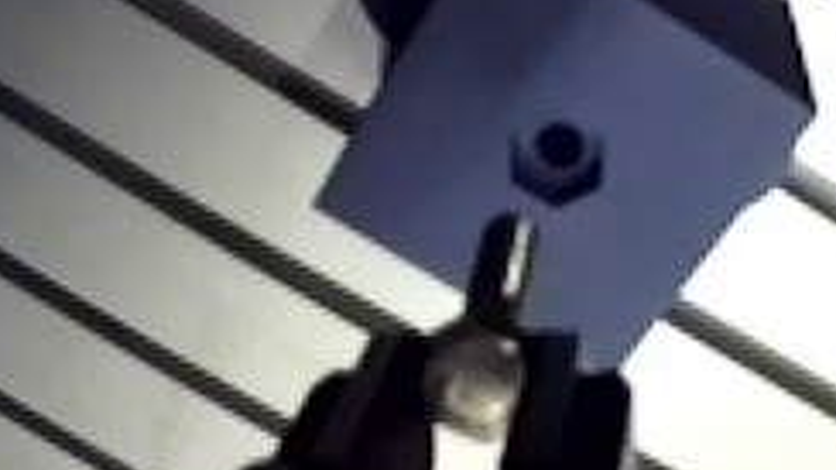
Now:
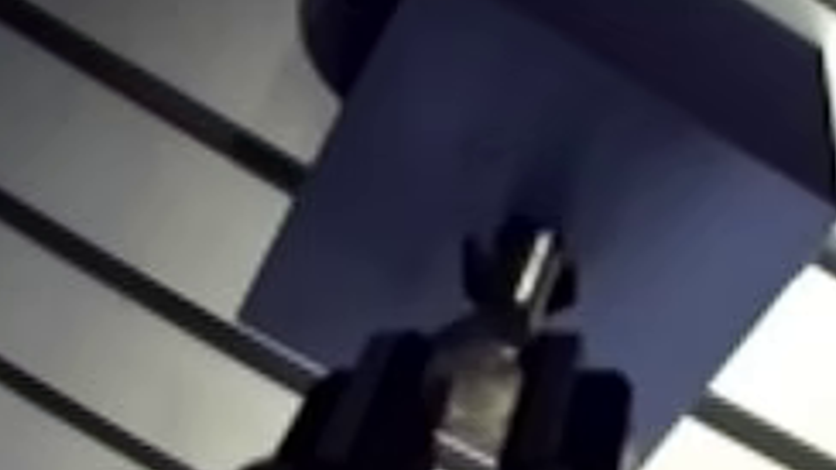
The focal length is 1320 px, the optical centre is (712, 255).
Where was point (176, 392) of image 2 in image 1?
[220, 313]
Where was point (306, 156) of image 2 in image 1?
[359, 96]
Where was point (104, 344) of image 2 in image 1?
[152, 267]
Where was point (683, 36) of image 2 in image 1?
out of view
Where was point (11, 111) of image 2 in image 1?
[79, 51]
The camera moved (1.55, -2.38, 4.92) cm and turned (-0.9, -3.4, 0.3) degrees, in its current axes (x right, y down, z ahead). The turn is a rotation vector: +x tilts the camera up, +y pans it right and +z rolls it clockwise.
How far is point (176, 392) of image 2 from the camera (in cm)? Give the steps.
In image 1: (220, 313)
Lens distortion: too large to triangulate
Estimated depth ~ 31.1 cm
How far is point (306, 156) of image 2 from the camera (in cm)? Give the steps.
In image 1: (359, 96)
Lens distortion: too large to triangulate
Estimated depth ~ 27.7 cm
